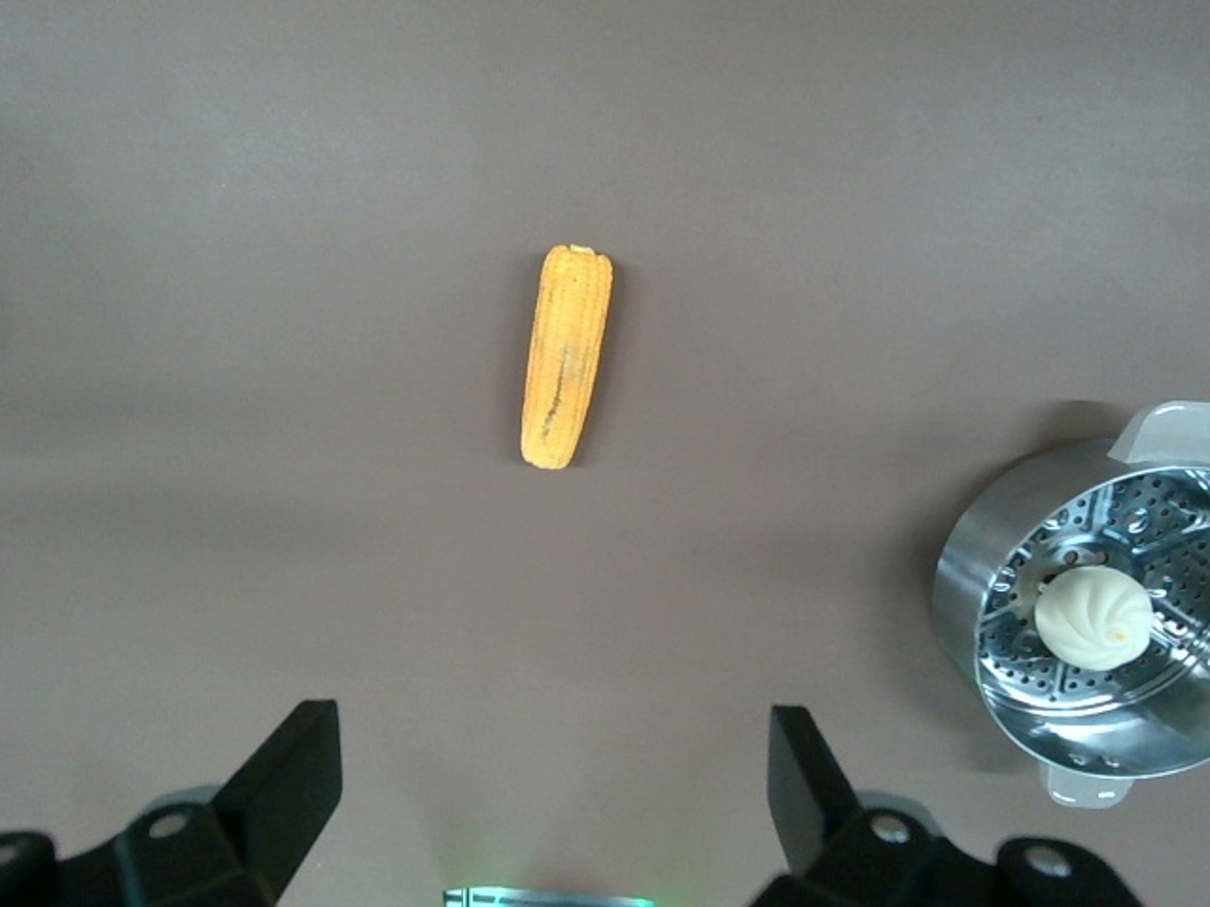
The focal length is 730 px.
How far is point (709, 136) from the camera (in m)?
0.492
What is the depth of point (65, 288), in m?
0.532
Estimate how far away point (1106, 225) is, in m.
0.501
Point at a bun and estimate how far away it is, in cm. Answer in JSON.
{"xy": [1093, 616], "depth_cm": 53.3}
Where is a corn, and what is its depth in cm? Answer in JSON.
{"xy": [566, 354], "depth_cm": 49.2}
